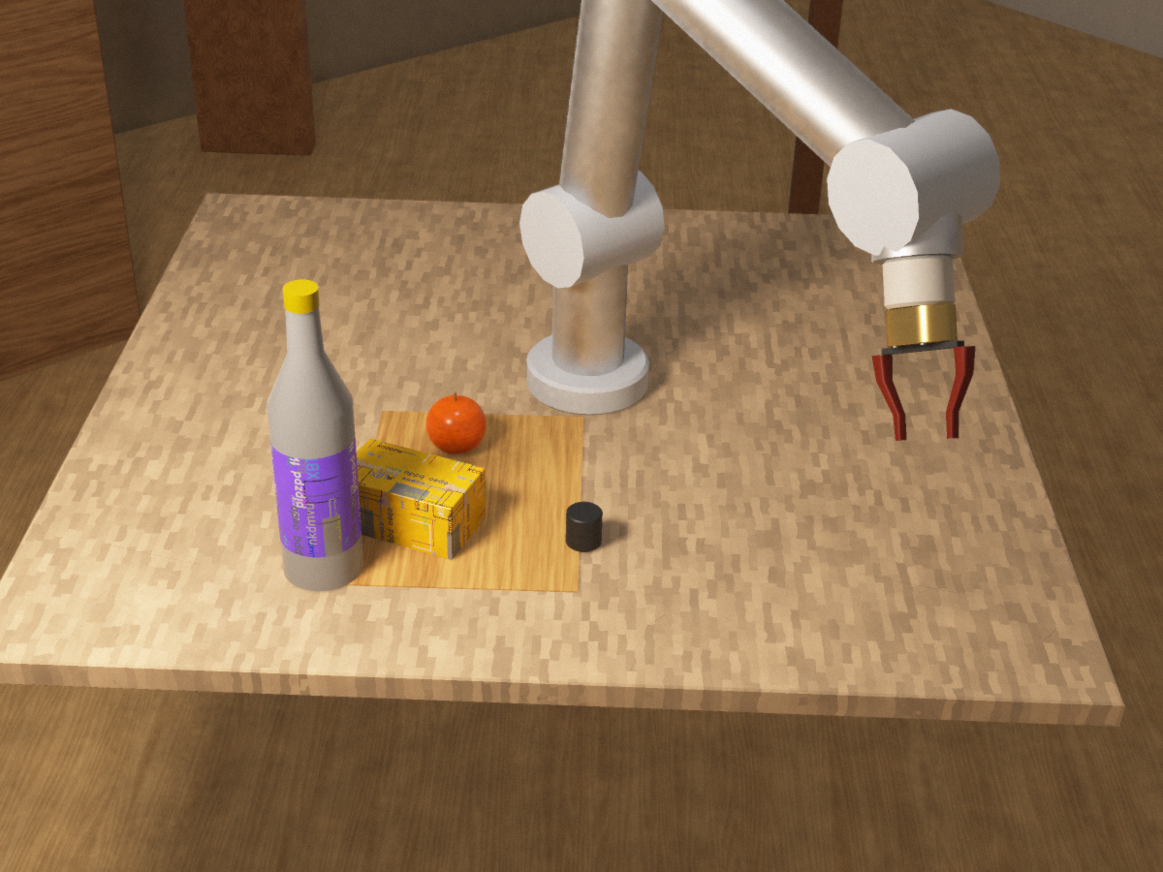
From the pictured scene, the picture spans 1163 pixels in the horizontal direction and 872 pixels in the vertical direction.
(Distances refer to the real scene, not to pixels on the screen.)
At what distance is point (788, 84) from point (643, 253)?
33.0 centimetres

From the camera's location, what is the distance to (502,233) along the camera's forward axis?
2.14 meters

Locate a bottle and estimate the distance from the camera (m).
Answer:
(314, 454), 1.415 m

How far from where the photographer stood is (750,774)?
7.494 ft

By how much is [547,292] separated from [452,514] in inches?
21.89

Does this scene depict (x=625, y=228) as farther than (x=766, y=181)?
No

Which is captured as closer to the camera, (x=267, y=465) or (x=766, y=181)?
(x=267, y=465)

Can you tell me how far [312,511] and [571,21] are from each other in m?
3.74

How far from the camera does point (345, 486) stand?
1451mm

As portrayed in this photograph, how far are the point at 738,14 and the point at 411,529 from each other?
1.869 feet

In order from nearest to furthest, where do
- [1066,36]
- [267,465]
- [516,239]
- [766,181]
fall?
[267,465] → [516,239] → [766,181] → [1066,36]

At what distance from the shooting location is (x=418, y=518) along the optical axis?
1.53 m

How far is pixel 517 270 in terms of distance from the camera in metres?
2.05

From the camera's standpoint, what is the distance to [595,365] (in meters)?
1.76

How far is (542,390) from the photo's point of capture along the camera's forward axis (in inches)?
69.75

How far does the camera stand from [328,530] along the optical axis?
1463 mm

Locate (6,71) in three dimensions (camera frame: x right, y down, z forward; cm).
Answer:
(-102.3, -64.9, 284.5)

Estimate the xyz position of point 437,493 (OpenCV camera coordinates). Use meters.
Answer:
(-0.138, 0.055, 1.529)
